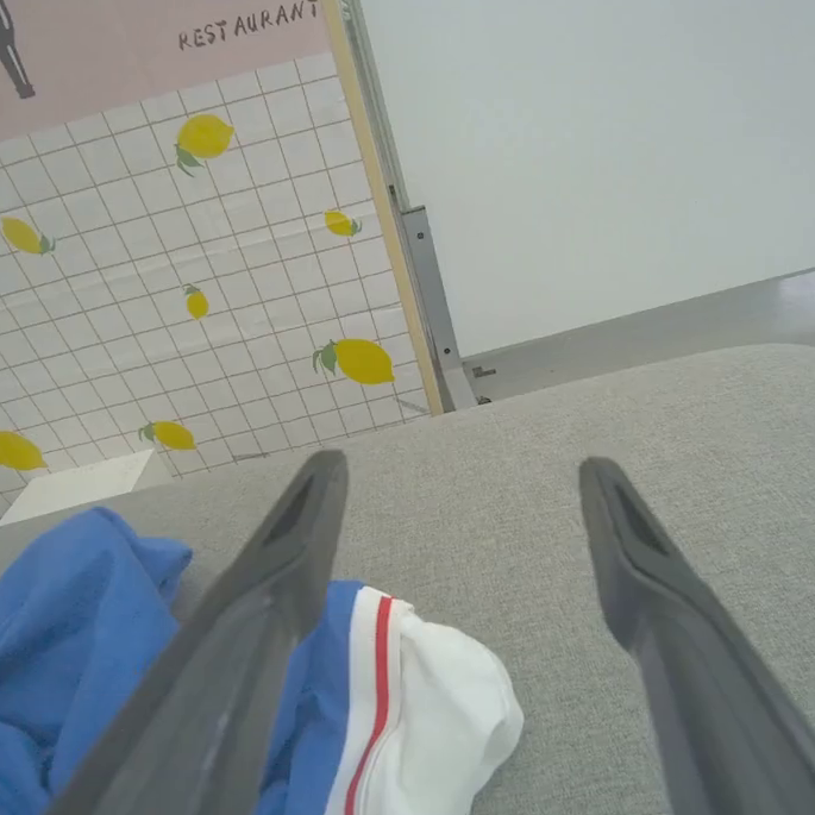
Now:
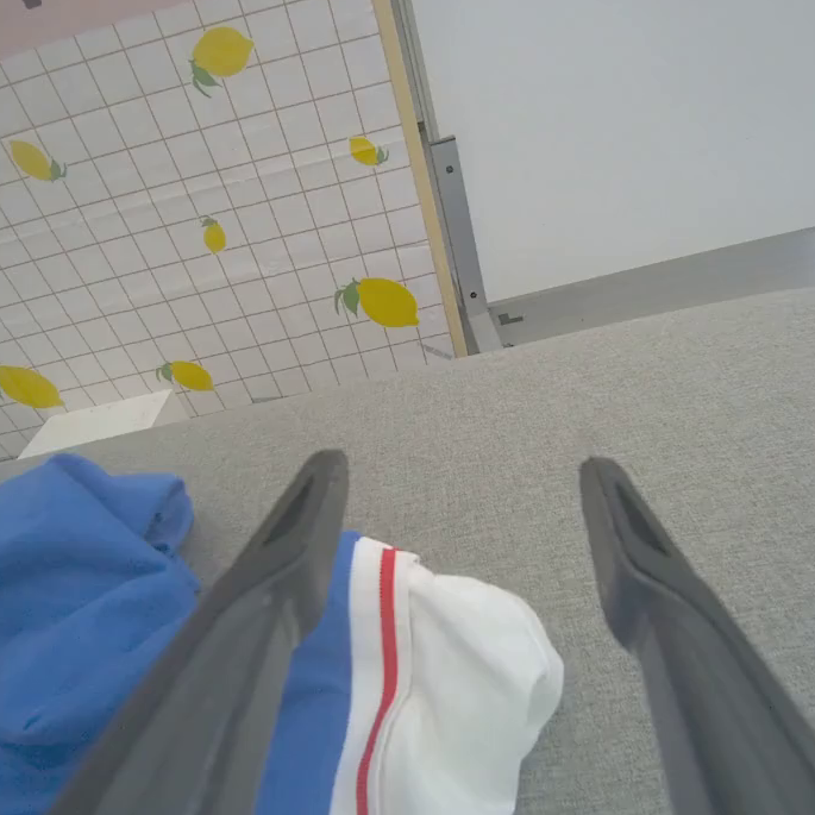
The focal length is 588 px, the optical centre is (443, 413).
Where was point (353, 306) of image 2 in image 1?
[331, 365]
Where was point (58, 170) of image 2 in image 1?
[48, 244]
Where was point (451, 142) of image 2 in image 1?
[421, 211]
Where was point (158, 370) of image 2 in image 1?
[141, 430]
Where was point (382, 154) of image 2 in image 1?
[356, 225]
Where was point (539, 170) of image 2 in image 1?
[505, 234]
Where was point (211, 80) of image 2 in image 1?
[194, 161]
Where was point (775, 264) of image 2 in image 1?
[731, 315]
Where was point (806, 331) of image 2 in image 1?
[733, 388]
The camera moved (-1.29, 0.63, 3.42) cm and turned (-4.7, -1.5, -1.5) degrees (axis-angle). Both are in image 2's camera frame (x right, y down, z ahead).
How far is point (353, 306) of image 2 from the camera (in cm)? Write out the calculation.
Match in image 1: (331, 365)
Lens distortion: small
With the camera's turn undone = (331, 365) rotated by (4.7, 1.5, 1.5) degrees = (348, 314)
Disparity in y = 314 - 306 = 8 px, too small to triangulate
Estimated depth ≈ 88.9 cm
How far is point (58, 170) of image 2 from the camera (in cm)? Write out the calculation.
Match in image 1: (48, 244)
Lens distortion: too large to triangulate
Estimated depth ≈ 74.5 cm
